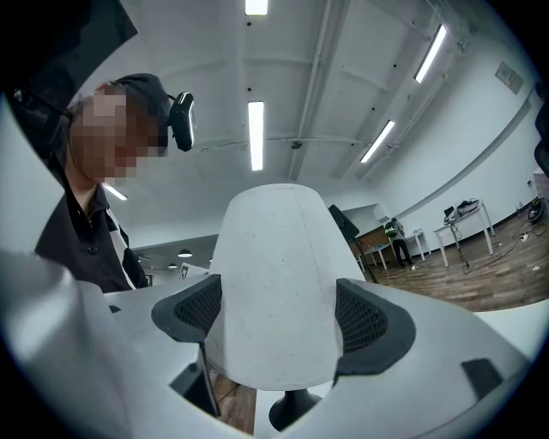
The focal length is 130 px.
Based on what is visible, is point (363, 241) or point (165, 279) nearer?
point (363, 241)

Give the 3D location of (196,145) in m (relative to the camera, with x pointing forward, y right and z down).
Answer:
(2.427, -1.789, -1.606)

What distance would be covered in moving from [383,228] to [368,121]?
3.500m

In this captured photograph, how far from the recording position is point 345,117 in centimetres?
228.1

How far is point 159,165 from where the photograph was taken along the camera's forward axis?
249.2 cm

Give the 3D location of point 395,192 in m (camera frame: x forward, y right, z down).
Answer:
(3.187, 3.751, -0.769)

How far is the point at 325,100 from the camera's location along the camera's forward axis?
180.2cm

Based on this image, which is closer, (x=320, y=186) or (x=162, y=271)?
(x=320, y=186)

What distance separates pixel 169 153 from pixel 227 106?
1.748m

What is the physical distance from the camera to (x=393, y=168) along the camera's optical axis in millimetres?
3067

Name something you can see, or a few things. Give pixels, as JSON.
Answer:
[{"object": "shade", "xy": [275, 282]}]

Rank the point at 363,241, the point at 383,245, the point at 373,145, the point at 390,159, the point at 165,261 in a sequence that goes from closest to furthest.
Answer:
the point at 373,145
the point at 390,159
the point at 383,245
the point at 363,241
the point at 165,261

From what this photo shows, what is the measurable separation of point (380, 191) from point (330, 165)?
2036mm

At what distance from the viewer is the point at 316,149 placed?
3101mm

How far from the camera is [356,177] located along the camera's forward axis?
4.231 meters

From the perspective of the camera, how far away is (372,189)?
160.67 inches

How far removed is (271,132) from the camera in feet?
8.282

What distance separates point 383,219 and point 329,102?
13.173ft
